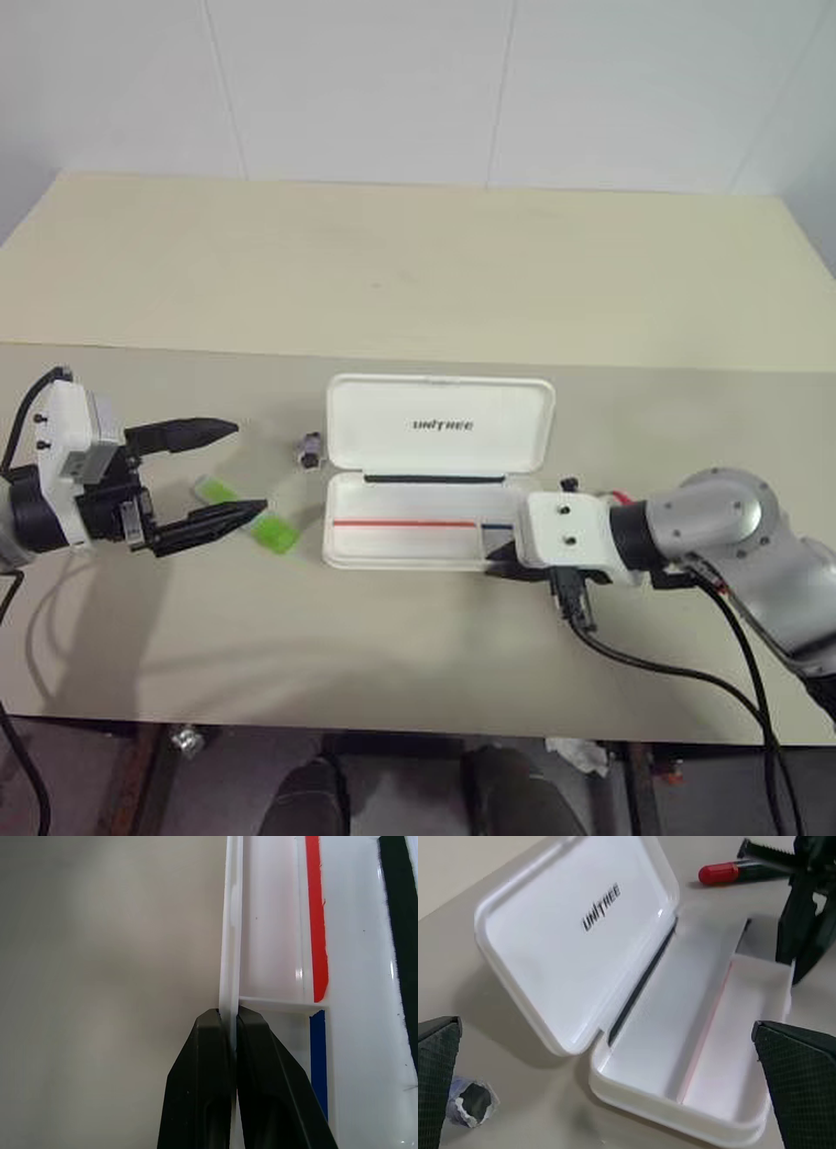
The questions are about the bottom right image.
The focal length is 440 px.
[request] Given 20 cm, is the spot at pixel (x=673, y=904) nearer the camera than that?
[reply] Nope.
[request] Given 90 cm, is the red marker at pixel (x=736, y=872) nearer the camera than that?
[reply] Yep.
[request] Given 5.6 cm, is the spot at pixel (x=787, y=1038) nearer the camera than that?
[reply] Nope.
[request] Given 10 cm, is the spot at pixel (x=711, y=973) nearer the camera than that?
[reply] Nope.
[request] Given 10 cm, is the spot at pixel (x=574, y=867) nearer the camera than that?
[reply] Nope.
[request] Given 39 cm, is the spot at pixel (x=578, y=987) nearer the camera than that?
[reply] Yep.
